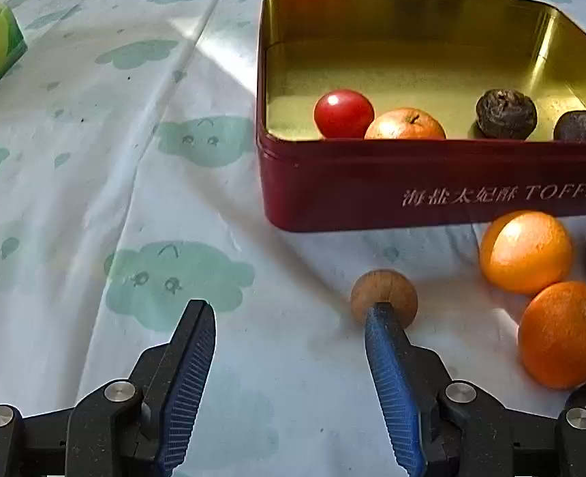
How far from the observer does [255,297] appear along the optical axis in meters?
0.170

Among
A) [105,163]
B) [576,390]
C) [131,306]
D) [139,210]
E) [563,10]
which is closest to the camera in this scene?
[576,390]

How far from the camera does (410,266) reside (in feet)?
0.583

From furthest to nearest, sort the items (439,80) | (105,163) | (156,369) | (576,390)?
(439,80)
(105,163)
(576,390)
(156,369)

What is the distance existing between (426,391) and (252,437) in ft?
0.266

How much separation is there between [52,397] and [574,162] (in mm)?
247

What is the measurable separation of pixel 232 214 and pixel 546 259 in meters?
0.141

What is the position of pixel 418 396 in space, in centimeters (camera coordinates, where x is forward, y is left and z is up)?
(7.8, -2.5, -3.2)

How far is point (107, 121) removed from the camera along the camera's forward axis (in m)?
0.243

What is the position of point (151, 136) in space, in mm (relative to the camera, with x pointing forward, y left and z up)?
(231, 83, 59)

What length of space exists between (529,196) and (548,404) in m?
0.096

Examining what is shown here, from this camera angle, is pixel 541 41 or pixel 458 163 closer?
pixel 458 163

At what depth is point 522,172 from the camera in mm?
163

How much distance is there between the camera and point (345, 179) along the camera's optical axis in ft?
0.539

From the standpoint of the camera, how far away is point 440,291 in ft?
0.556

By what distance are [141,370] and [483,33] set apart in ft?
1.096

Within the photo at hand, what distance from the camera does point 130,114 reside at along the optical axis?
24.6cm

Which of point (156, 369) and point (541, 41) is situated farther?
point (541, 41)

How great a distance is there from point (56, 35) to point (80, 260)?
29.3 centimetres

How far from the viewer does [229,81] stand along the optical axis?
26.4cm

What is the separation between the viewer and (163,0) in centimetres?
36.4

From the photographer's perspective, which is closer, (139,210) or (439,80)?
(139,210)

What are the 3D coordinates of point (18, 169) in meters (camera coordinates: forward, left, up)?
(0.220, 0.173, 0.040)
